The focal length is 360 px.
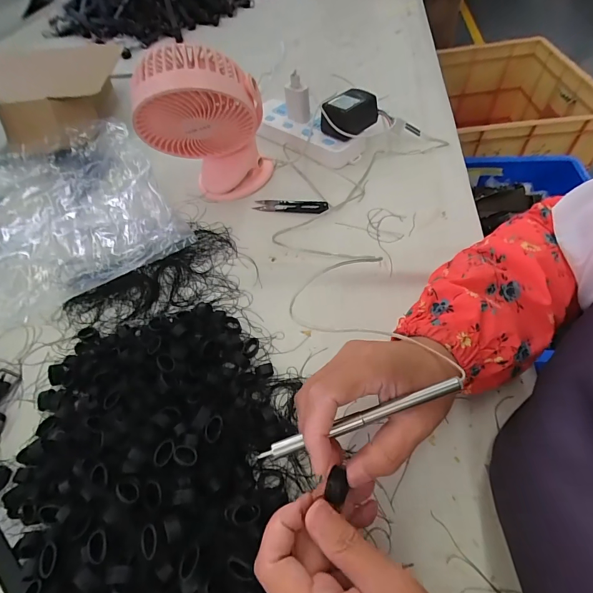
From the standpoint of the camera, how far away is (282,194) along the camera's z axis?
48.5cm

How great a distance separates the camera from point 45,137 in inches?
21.26

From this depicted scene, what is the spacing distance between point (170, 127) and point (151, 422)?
1.031 ft

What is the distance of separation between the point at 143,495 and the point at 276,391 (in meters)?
0.132

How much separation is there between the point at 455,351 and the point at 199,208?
37.3cm

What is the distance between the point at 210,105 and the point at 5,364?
34.5 centimetres

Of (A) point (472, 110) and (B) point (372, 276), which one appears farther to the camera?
(A) point (472, 110)

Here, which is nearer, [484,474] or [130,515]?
[130,515]

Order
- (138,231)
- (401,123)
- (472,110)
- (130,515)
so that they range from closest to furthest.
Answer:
(130,515) → (138,231) → (401,123) → (472,110)

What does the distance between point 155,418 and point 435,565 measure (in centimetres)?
23.3

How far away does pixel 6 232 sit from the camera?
0.461 metres

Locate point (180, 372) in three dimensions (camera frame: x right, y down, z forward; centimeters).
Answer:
(-10.4, 6.8, 31.9)

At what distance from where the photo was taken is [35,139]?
54.1 cm

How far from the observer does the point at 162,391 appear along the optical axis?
0.303 m

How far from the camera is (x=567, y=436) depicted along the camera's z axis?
0.198 m

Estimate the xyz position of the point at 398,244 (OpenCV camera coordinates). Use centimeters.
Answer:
(12.0, -6.1, 41.9)

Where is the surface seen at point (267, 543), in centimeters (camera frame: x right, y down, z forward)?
(-1.6, 13.5, 19.4)

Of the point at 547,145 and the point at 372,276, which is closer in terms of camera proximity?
the point at 372,276

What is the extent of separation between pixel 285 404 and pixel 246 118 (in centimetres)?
31.7

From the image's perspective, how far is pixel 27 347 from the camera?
0.382 metres

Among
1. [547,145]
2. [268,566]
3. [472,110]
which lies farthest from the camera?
[472,110]

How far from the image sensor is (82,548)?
240 mm

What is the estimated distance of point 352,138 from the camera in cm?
49.9
